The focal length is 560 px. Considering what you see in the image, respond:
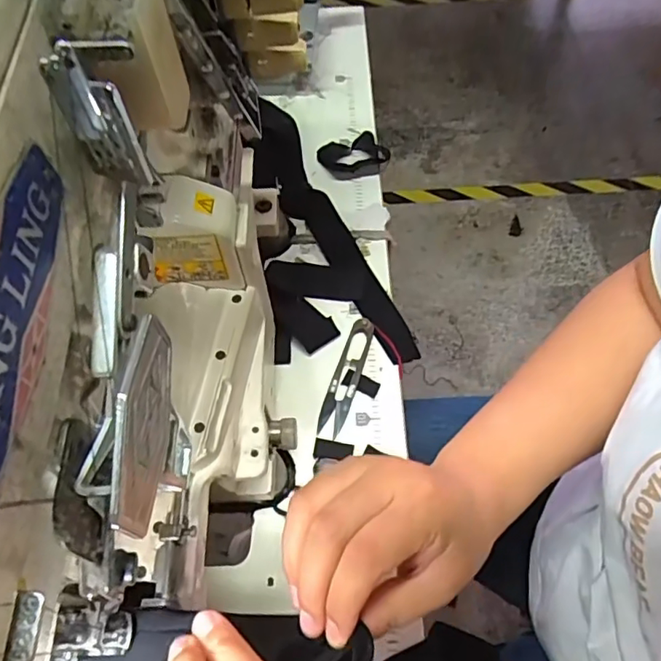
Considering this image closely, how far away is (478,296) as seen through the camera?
5.018 feet

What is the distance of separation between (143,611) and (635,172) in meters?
1.890

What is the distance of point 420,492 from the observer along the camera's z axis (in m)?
0.266

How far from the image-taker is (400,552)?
0.829 feet

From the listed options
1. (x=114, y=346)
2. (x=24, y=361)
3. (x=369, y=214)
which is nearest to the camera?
(x=24, y=361)

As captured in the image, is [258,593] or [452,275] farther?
[452,275]

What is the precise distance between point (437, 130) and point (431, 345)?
113.2 cm

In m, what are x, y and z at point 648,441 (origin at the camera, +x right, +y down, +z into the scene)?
(0.170, 0.059, 0.301)

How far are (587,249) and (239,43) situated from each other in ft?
4.814

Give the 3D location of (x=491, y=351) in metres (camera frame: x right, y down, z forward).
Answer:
(0.402, 0.053, 1.406)

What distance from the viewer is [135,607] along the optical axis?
0.269 metres

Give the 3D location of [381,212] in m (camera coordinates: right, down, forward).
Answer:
(0.050, -0.114, 0.547)

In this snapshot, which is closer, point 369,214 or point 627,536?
point 627,536

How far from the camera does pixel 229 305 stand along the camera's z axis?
0.350 meters

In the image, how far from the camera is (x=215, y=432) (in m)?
0.316

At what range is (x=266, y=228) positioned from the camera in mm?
505

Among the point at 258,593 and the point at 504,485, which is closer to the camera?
the point at 504,485

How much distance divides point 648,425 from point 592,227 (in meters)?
1.464

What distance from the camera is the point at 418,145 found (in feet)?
7.031

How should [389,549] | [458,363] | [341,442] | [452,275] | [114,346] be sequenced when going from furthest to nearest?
[452,275] → [458,363] → [341,442] → [389,549] → [114,346]

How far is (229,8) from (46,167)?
0.571 feet

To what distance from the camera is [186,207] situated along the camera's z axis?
0.991ft

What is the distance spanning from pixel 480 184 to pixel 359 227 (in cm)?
150.1
